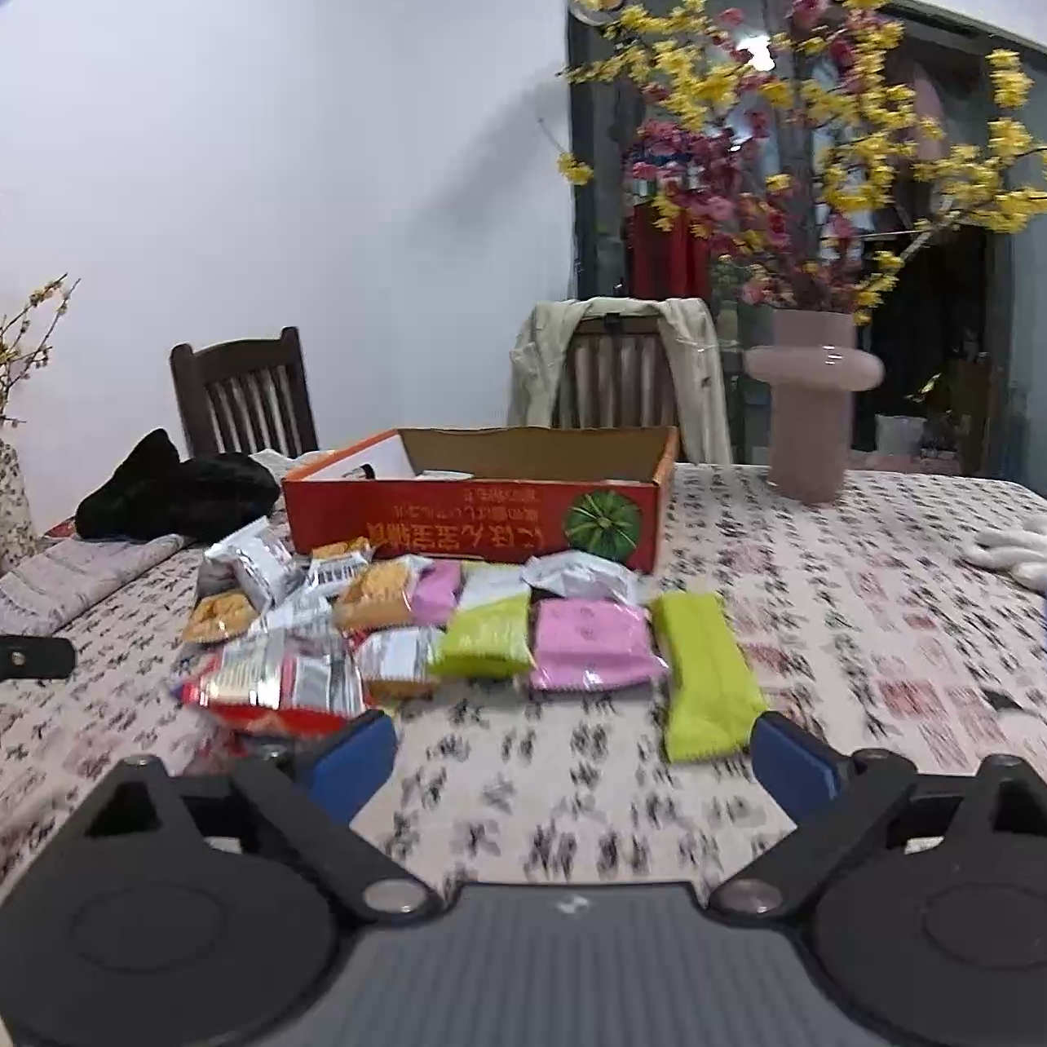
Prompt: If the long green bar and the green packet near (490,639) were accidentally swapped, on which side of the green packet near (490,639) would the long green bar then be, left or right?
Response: left

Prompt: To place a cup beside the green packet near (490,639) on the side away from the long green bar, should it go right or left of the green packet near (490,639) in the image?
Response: left

